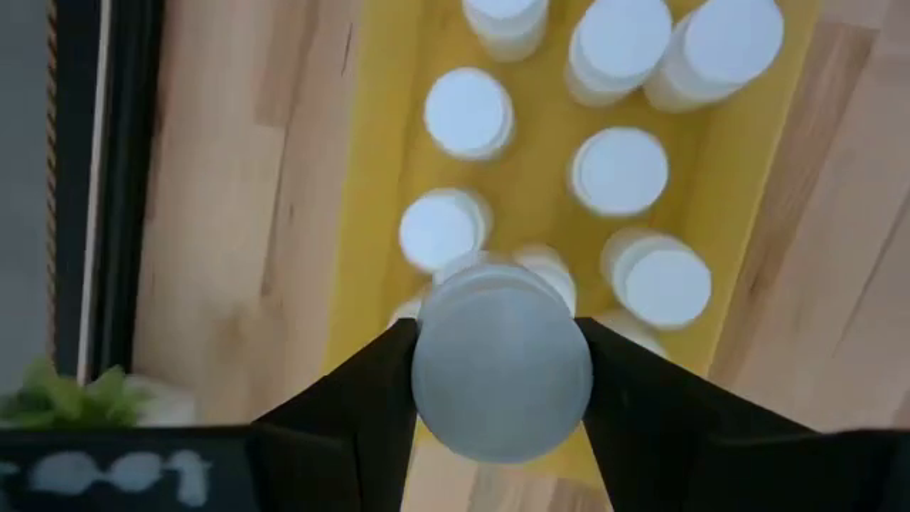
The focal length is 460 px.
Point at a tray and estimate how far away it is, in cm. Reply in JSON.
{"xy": [418, 41], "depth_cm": 26.7}
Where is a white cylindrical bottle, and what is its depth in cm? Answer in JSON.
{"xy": [728, 36], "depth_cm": 17.8}
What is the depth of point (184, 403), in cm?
32.9
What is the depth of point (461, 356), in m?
0.09
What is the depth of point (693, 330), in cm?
21.7
